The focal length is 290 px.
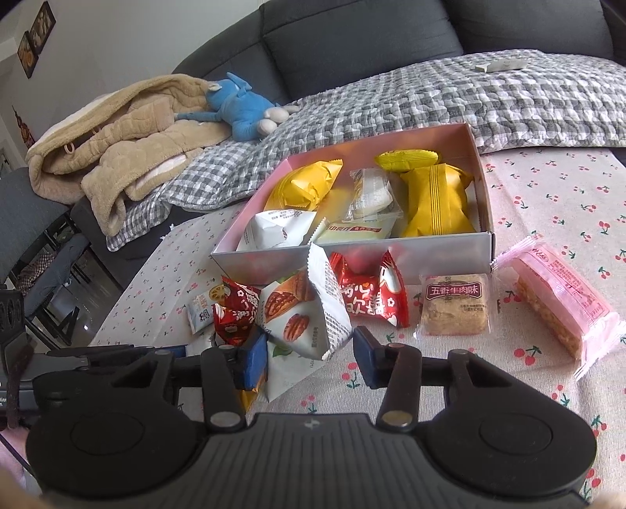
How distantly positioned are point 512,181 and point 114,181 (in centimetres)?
82.0

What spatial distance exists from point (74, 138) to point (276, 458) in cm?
103.7

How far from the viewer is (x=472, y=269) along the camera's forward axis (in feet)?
0.565

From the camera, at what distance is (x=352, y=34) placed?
625 millimetres

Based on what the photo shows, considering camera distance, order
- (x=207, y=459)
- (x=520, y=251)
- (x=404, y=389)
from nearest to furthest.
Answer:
(x=207, y=459)
(x=404, y=389)
(x=520, y=251)

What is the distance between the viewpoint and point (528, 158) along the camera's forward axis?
0.251m

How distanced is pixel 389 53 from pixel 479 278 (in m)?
0.752

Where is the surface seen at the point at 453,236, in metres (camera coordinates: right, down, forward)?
(0.087, -0.018, 0.162)

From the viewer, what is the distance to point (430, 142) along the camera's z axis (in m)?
0.295

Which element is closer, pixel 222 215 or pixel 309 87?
pixel 222 215

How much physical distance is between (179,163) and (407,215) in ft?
2.232

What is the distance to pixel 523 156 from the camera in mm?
257

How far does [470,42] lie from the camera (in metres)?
0.533

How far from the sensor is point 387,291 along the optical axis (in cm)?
17.9

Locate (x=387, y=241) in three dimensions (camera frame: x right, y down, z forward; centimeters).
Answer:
(5.0, -1.6, 18.3)

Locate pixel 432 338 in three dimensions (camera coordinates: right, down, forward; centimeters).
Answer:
(7.6, 4.5, 16.7)

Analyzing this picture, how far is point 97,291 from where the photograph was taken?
1864 millimetres

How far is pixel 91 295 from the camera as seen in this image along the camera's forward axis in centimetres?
182.9

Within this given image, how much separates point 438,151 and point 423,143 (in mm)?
20

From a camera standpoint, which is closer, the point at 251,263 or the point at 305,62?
the point at 251,263

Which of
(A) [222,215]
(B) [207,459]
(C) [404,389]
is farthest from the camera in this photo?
(A) [222,215]

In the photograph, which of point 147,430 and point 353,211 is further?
point 353,211

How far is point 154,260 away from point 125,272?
1.821ft
